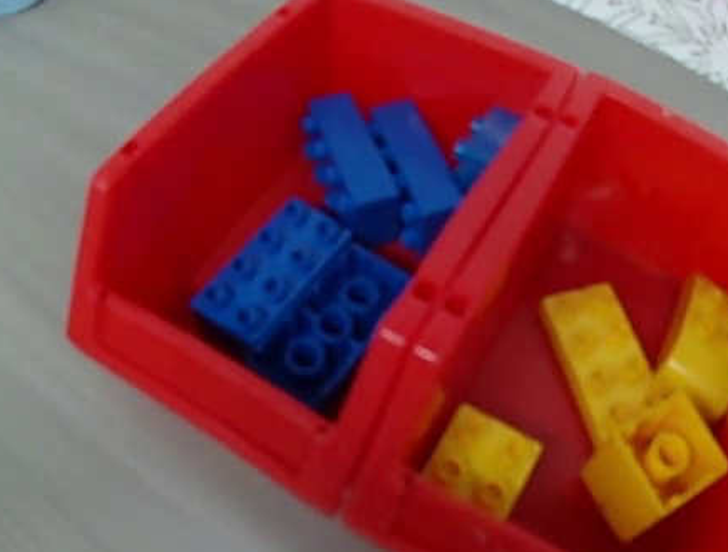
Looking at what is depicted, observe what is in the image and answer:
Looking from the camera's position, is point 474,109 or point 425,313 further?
point 474,109

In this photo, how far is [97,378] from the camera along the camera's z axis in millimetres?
267

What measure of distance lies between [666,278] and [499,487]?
0.135 meters

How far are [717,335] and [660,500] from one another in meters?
0.079

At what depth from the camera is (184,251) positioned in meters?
0.276

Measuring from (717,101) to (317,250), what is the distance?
0.865ft

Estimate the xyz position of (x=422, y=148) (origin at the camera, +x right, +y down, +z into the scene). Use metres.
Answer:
(0.024, -0.053, 0.287)

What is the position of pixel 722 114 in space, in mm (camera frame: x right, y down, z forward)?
(208, -97, 358)

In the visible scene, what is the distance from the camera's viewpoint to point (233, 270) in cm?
26.3

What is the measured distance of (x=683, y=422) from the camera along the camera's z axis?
21.0cm

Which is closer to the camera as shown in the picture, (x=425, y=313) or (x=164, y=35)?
(x=425, y=313)

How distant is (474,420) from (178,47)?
277mm

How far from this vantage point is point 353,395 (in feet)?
0.642

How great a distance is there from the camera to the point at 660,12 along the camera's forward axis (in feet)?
1.297

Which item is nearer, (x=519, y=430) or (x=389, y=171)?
(x=519, y=430)

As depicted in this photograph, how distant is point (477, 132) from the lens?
27.0 cm

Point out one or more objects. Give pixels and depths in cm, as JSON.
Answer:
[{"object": "tray", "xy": [205, 365], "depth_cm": 22.1}]

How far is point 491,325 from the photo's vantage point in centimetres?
23.9
